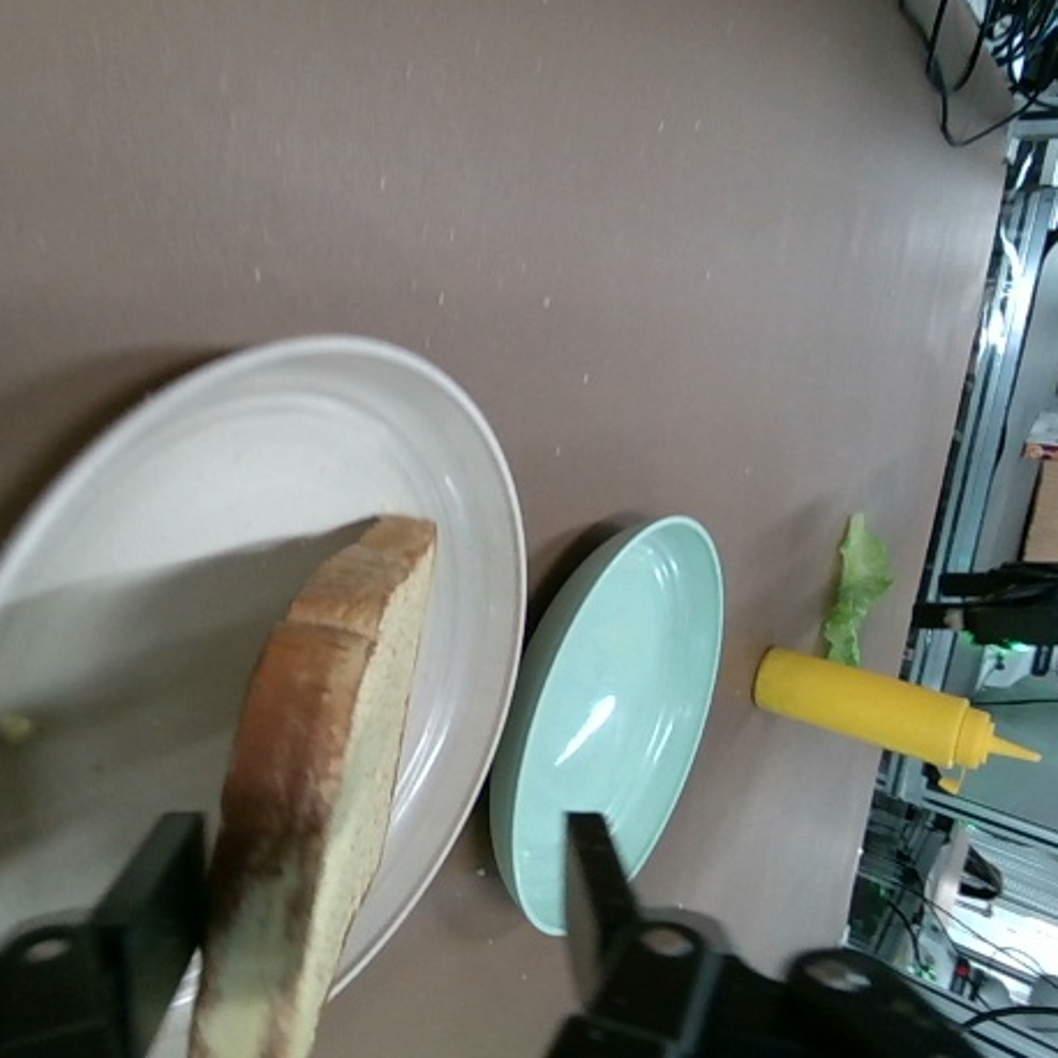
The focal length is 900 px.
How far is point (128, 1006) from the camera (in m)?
0.123
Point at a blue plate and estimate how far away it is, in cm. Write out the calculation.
Position in the image: (615, 677)
Opposite edges: (548, 932), (659, 520)
Apparent size = sqrt((659 - 548)^2 + (932 - 520)^2) = 427 px
Real size: about 19.5 cm
Distance = focal length * real size / apparent size = 900 * 19.5 / 427 = 41.1 cm
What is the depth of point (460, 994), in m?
0.401
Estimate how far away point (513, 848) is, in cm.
36.9
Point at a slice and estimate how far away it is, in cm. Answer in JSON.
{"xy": [313, 768], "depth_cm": 14.6}
